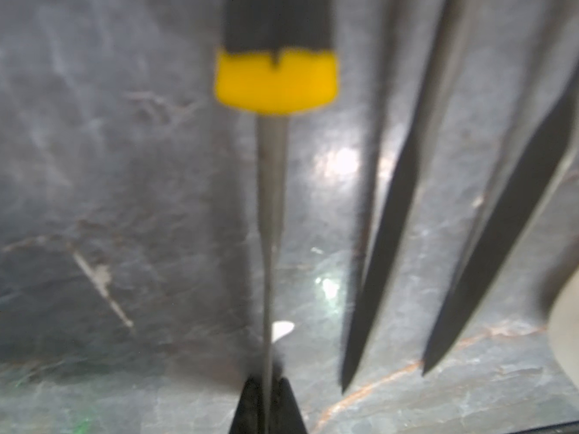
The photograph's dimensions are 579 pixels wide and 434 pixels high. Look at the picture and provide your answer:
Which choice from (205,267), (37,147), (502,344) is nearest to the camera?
(37,147)

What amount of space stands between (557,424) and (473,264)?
21.4cm

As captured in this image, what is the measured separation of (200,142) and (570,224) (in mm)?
87

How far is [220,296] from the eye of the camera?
2.59 inches

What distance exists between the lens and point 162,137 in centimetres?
4.3

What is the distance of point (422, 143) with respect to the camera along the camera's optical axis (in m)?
0.053

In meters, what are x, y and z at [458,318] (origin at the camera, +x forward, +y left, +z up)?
(0.089, -0.049, -0.028)

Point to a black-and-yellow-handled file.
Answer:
[275,77]

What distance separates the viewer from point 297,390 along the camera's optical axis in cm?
10.1

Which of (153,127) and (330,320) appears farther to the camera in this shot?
(330,320)

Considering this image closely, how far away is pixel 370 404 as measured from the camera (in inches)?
4.77

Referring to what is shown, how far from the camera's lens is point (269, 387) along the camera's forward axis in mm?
85

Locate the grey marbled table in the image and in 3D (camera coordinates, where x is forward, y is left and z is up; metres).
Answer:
[33,189], at (0.043, 0.041, 0.004)

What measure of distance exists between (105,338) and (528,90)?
97 mm

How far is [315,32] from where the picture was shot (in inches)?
1.56

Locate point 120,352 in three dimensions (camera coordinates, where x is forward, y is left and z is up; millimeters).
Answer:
(70, 44, -33)

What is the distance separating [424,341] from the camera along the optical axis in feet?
0.319

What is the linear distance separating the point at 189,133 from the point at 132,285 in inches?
1.36

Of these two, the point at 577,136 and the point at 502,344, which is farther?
the point at 502,344
